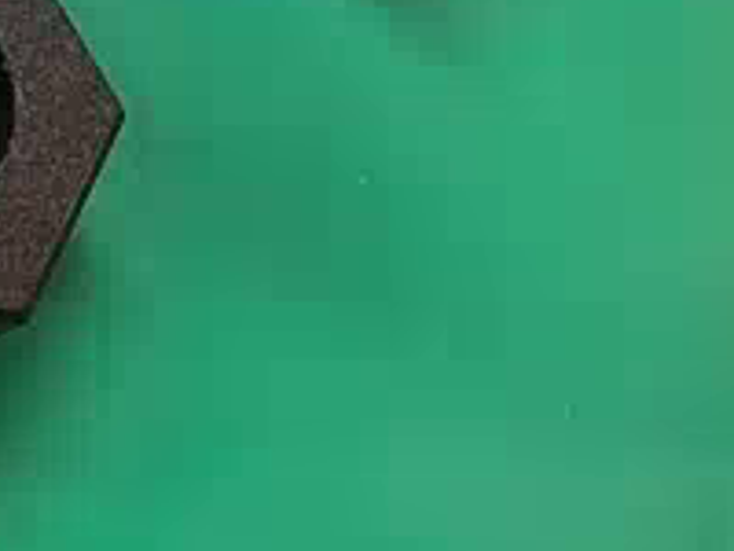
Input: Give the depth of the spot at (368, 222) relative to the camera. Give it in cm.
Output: 27.1
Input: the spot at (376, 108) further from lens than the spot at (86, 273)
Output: yes
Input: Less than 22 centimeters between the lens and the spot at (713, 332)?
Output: no
